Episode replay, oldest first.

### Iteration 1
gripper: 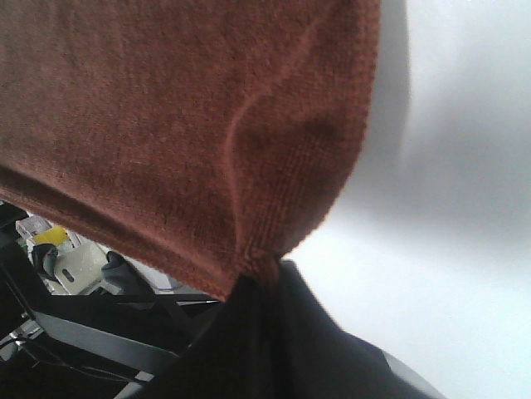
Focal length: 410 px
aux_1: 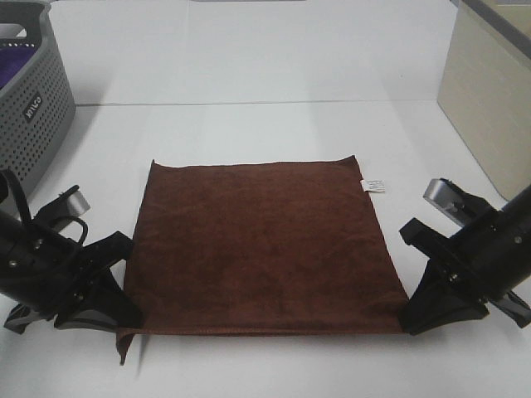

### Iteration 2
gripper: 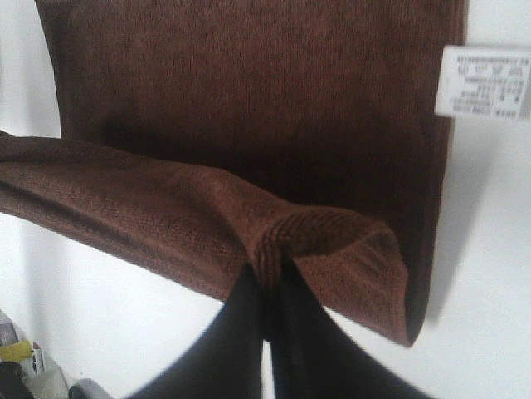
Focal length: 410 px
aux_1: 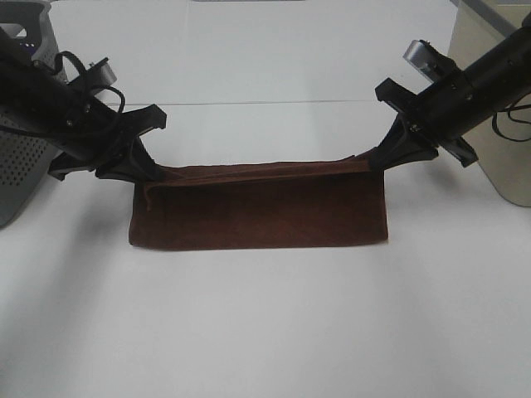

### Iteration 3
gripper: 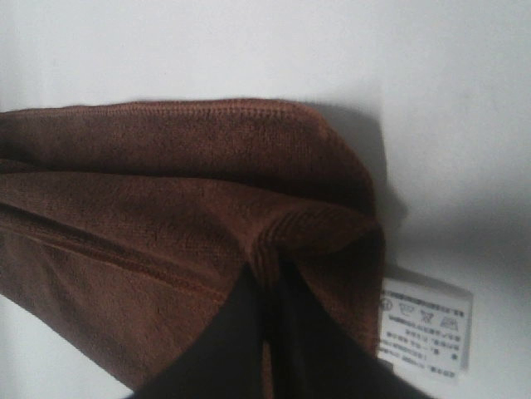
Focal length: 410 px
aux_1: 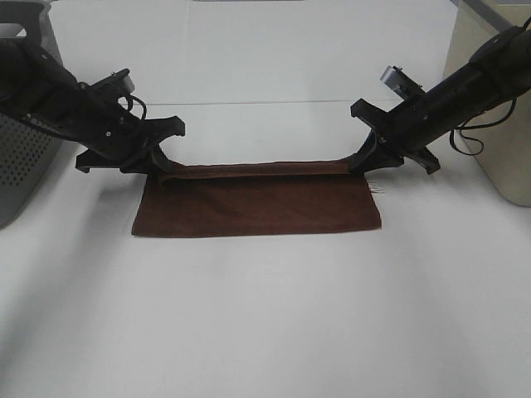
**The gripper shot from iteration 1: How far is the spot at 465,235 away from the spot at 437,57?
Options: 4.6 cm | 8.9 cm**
4.6 cm

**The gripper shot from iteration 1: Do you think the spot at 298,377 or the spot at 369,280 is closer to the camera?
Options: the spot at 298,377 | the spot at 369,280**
the spot at 298,377

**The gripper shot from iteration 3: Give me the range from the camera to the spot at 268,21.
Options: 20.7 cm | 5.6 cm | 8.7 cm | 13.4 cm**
13.4 cm

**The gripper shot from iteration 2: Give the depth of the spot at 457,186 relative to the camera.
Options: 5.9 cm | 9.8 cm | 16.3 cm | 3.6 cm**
16.3 cm

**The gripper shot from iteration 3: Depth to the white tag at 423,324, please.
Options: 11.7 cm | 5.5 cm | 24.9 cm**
11.7 cm

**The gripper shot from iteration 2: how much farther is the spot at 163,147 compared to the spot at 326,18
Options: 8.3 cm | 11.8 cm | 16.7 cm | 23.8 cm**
8.3 cm

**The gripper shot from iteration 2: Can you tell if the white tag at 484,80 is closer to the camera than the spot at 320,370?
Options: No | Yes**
No

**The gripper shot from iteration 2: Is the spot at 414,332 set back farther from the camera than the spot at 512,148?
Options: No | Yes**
Yes

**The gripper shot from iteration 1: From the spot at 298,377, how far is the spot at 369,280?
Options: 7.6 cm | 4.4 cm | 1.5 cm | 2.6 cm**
7.6 cm

